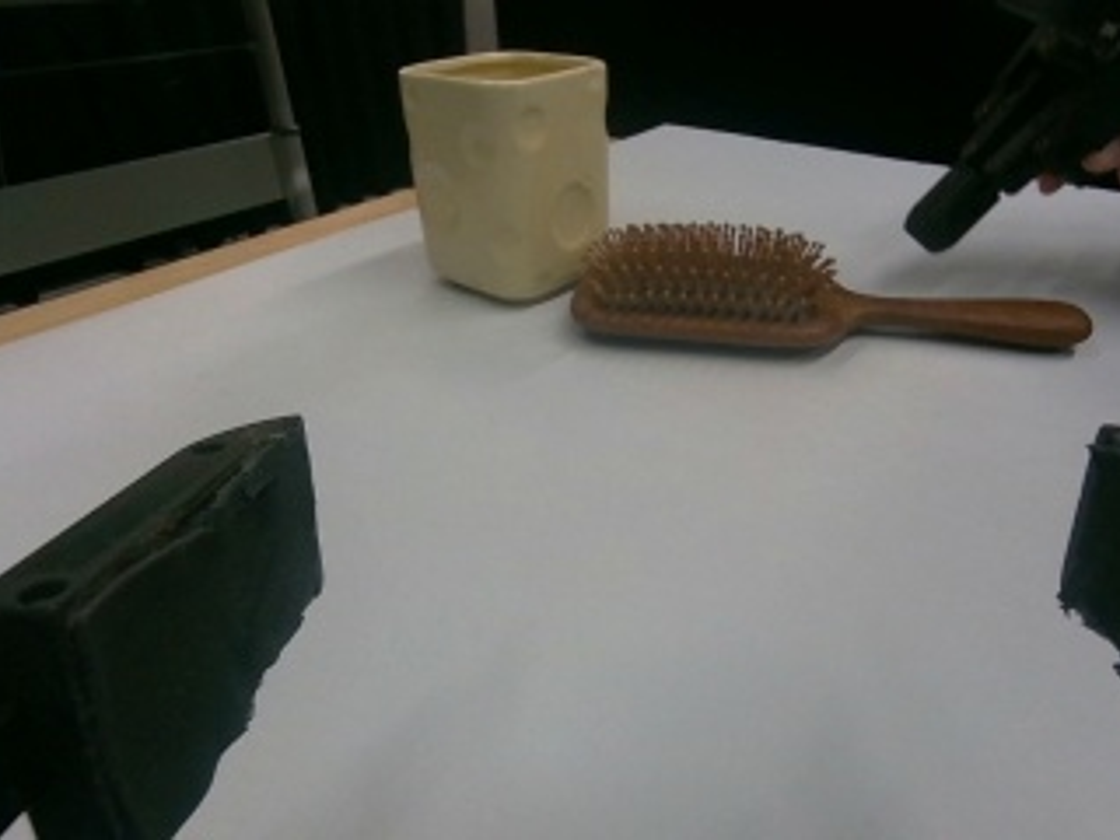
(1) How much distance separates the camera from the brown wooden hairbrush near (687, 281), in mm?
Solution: approx. 345 mm
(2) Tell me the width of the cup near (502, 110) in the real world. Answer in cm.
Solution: approx. 9.8 cm
